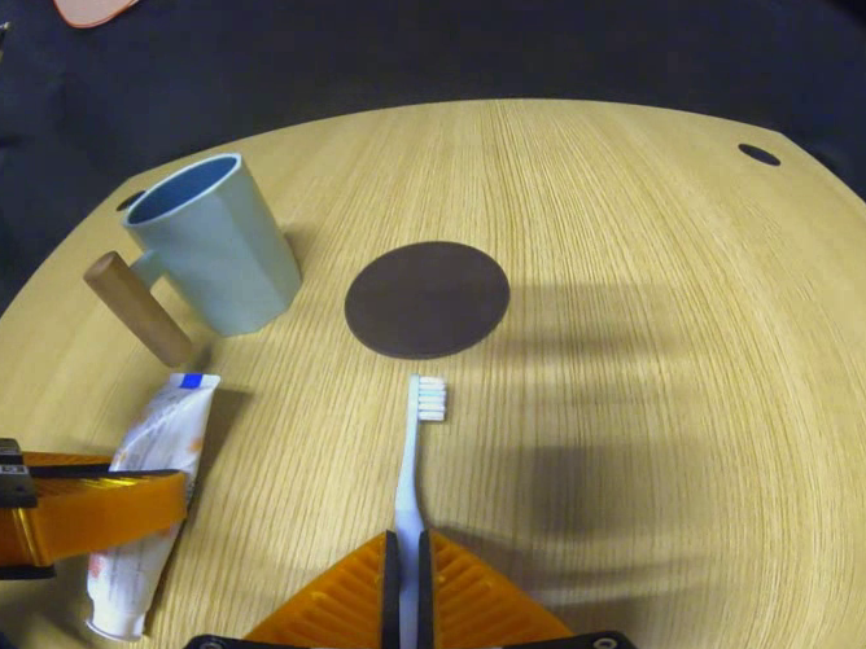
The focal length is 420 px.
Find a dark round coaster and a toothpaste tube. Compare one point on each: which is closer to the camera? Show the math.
Dark round coaster: pixel (427, 299), depth ≈ 22.7 cm
Toothpaste tube: pixel (165, 433), depth ≈ 16.3 cm
Depths: 16.3 < 22.7
Closer: toothpaste tube
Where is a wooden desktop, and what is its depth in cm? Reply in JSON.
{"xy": [709, 404], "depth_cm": 15.6}
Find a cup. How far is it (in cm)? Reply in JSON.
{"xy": [211, 242], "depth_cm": 17.6}
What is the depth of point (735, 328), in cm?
17.6
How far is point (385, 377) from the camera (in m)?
0.202
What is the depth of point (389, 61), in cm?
40.0
